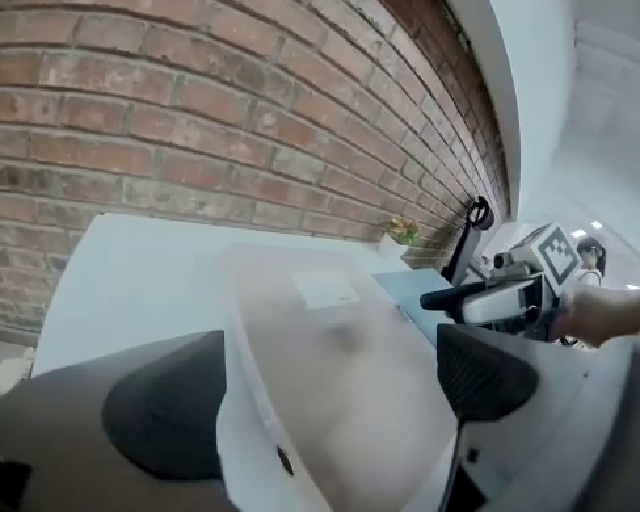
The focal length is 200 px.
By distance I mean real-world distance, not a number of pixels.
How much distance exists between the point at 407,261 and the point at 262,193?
82.0 cm

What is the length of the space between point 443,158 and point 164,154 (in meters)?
0.78

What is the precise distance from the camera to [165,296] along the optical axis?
0.699ft

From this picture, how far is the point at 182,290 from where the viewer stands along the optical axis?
0.761 ft

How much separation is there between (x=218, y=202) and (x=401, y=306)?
14.79 inches

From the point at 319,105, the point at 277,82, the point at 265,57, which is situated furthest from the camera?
the point at 319,105

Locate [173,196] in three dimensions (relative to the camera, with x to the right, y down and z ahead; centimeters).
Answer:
(-25.5, -9.7, 29.3)

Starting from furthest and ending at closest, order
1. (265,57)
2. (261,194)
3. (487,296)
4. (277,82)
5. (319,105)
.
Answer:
1. (261,194)
2. (319,105)
3. (277,82)
4. (265,57)
5. (487,296)

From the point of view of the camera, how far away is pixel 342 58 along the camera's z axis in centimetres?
25.3

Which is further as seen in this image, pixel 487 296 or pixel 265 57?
pixel 265 57

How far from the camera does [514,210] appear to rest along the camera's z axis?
1.53m

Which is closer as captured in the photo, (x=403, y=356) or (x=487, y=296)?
(x=487, y=296)

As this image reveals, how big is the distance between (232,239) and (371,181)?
36.6 cm

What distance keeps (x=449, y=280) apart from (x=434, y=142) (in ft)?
2.33

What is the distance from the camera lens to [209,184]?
312 mm

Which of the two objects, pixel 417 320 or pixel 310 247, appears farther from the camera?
pixel 310 247

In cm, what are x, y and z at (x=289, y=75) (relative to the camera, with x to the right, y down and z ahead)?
(-5.6, -29.2, 24.6)

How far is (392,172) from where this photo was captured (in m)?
0.50

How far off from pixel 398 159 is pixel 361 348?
19.00 inches

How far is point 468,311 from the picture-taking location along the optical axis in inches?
5.68

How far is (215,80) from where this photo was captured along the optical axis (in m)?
0.21

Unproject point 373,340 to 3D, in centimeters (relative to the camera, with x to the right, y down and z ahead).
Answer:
(6.3, 10.4, 22.8)

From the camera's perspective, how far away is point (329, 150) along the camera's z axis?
1.229 feet
